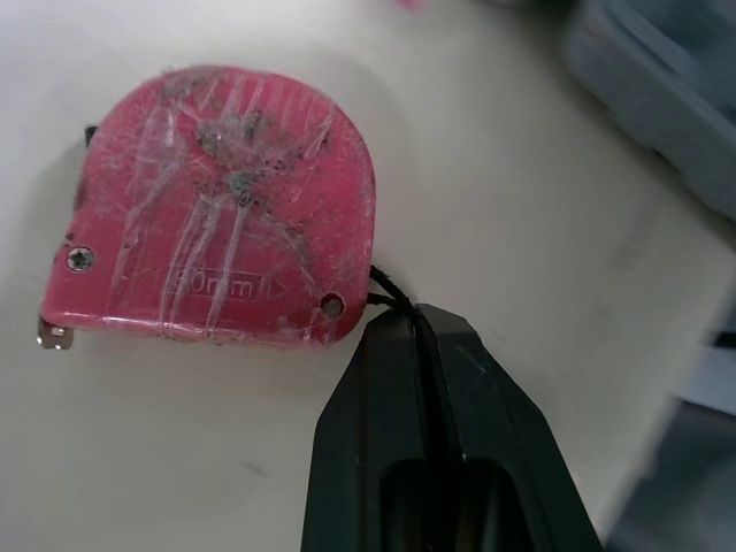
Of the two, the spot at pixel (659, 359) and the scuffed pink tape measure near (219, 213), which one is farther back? spot at pixel (659, 359)
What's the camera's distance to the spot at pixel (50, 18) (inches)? 3.8
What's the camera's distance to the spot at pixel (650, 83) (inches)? 4.0
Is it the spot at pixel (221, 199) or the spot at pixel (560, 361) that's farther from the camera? spot at pixel (560, 361)
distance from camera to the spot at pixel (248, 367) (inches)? 3.7
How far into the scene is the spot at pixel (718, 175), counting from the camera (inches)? 4.2
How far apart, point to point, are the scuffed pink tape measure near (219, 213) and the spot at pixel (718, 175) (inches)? 4.5
